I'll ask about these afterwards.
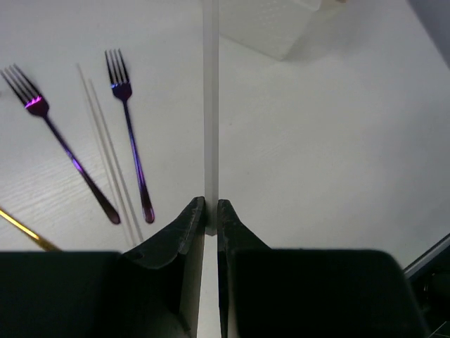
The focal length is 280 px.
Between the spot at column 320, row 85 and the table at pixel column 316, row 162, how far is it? 11.6 centimetres
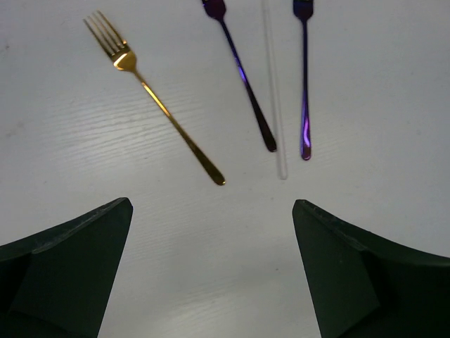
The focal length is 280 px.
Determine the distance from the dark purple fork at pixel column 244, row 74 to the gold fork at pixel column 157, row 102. 9.5 centimetres
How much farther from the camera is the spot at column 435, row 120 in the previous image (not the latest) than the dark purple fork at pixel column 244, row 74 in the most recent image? 13.9 centimetres
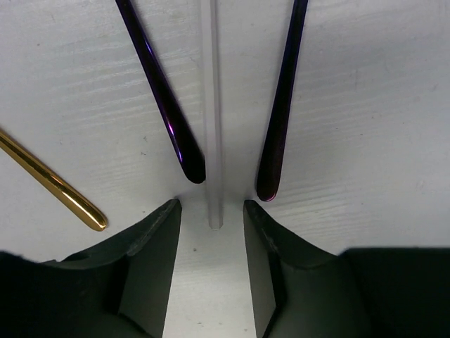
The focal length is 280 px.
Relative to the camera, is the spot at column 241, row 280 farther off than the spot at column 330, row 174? yes
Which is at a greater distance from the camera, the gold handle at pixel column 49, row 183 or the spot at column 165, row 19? the gold handle at pixel column 49, row 183
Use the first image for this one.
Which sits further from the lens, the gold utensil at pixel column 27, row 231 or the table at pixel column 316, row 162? the table
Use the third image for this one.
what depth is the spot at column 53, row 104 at 12.2 centimetres
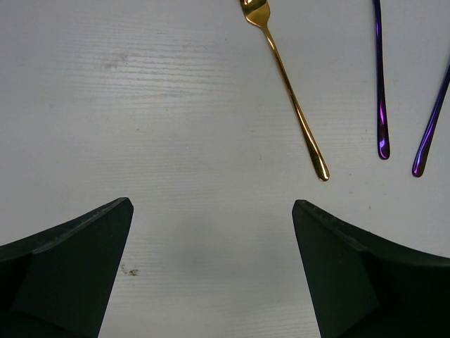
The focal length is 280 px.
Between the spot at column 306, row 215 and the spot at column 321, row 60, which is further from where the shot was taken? the spot at column 321, row 60
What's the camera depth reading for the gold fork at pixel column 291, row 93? 24.8 centimetres
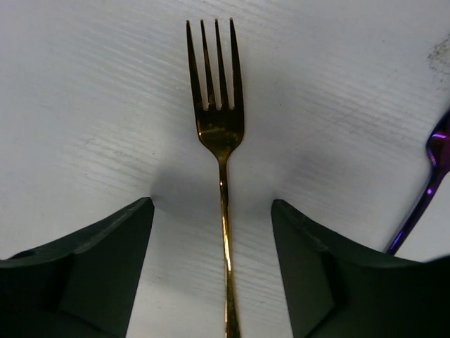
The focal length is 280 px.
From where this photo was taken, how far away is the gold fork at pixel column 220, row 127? 13.3 centimetres
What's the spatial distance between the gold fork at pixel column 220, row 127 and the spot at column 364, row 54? 7.1 centimetres
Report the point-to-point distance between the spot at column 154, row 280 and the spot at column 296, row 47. 15.7 centimetres
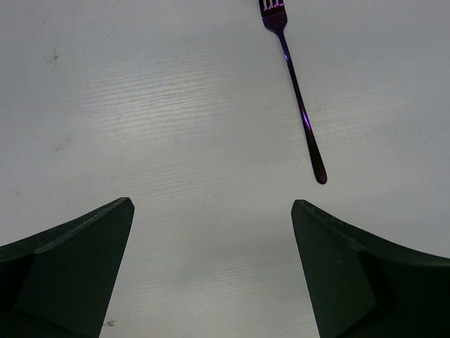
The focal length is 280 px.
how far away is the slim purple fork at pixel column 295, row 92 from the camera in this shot 26.6 centimetres
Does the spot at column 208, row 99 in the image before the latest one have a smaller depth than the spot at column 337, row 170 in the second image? yes
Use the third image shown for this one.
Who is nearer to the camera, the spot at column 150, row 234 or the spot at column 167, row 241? the spot at column 150, row 234
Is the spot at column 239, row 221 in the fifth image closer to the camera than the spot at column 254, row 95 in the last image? yes
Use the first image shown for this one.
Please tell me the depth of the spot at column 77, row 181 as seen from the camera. 31.4 centimetres
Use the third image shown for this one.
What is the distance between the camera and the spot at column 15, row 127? 12.7 centimetres
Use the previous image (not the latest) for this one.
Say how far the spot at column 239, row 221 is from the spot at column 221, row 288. 5.2 centimetres
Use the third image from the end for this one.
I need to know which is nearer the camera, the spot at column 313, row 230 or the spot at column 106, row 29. the spot at column 313, row 230
